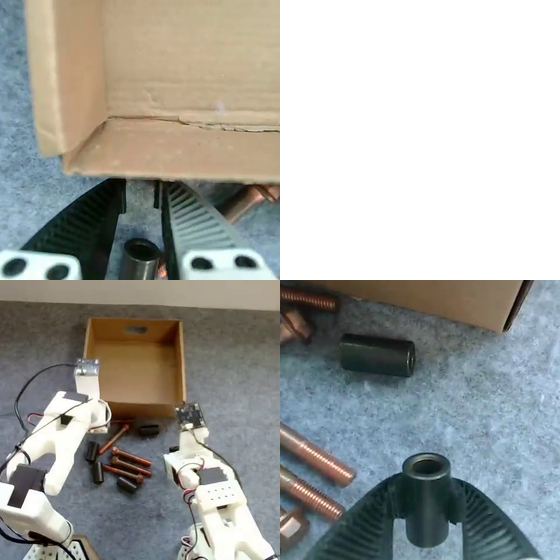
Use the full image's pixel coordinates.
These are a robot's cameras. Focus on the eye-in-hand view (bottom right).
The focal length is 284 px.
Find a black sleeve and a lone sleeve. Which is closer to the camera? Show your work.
Black sleeve: at (425, 508), depth ≈ 10.8 cm
Lone sleeve: at (377, 355), depth ≈ 13.8 cm
Compare the depths: 10.8 < 13.8
Closer: black sleeve
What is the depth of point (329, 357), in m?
0.149
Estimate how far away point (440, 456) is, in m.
0.114
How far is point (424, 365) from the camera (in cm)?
15.0
